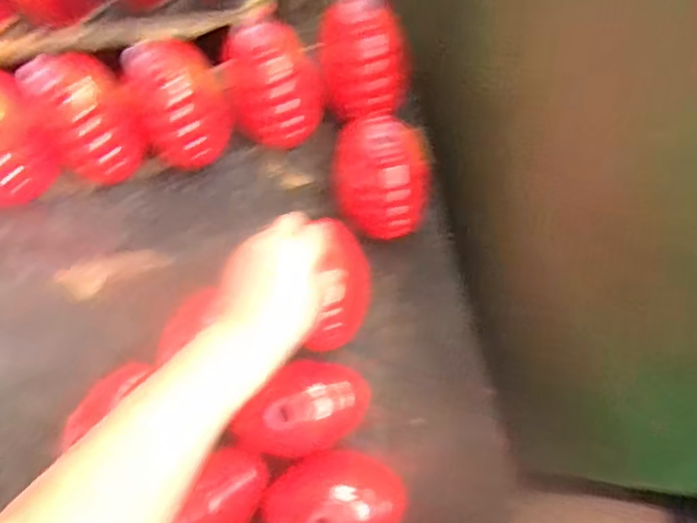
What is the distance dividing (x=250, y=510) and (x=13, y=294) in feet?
1.337

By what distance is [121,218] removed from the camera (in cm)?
71.1

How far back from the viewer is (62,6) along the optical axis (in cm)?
69.3

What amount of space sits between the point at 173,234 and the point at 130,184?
7.7cm

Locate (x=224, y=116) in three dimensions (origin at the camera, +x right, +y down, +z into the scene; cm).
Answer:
(-14.4, -16.9, 67.5)

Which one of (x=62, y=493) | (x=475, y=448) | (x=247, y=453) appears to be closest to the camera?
(x=62, y=493)

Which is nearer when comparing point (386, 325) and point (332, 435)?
point (332, 435)

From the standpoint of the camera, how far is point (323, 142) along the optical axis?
2.366ft

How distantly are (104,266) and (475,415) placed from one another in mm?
486

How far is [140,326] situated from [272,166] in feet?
0.843

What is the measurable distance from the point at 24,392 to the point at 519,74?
696mm

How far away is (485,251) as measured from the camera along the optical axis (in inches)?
27.44

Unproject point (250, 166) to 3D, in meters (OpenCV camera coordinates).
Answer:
(-0.122, -0.118, 0.712)

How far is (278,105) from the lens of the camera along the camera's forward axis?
62.8cm

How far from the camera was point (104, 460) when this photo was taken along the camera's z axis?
1.183ft

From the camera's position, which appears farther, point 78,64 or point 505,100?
point 505,100

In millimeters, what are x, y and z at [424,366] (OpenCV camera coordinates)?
(92, 126, 677)

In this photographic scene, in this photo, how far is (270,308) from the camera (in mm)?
439

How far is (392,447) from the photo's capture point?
65.7cm

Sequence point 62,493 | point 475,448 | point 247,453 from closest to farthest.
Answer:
point 62,493
point 247,453
point 475,448

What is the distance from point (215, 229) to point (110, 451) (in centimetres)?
38.7

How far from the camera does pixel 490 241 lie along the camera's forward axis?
69.2 cm
